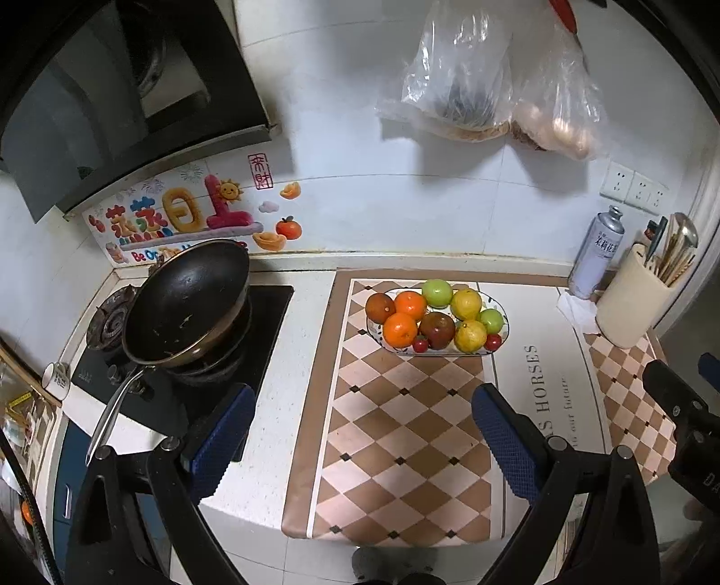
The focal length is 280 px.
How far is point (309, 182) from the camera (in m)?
0.507
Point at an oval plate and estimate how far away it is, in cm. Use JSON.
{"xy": [505, 321], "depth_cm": 49.5}
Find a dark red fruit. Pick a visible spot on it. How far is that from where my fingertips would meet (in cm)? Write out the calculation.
Where the fingertips would meet: at (362, 377), depth ≈ 13.1 cm
Dark red fruit: at (437, 330), depth ≈ 45.5 cm
Forward = object depth - fingertip depth = 45.5 - 13.1 = 32.4 cm
Right of the fingertips ≈ 12.5 cm
Down from the fingertips ≈ 0.6 cm
Total distance = √(forward² + right² + down²) = √(32.4² + 12.5² + 0.6²) = 34.7 cm
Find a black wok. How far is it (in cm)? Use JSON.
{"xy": [187, 302], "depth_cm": 53.2}
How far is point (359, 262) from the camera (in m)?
0.644
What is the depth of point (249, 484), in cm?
35.1
